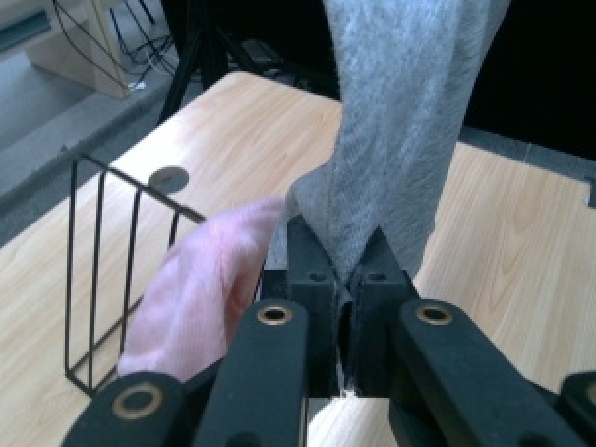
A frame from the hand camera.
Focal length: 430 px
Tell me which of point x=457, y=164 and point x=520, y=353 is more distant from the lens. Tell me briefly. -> That's point x=457, y=164.
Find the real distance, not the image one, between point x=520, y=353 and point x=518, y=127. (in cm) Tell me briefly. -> Roughly 98.2 cm in a straight line.
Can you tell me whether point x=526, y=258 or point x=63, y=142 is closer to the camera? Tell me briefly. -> Point x=526, y=258 is in front.
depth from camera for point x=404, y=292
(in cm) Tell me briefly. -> Around 8.0 cm.
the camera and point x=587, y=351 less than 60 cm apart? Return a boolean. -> true
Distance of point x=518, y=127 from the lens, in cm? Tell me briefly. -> Point x=518, y=127 sits about 117.8 cm away.
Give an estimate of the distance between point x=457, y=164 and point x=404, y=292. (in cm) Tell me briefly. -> Roughly 49.2 cm in a straight line.
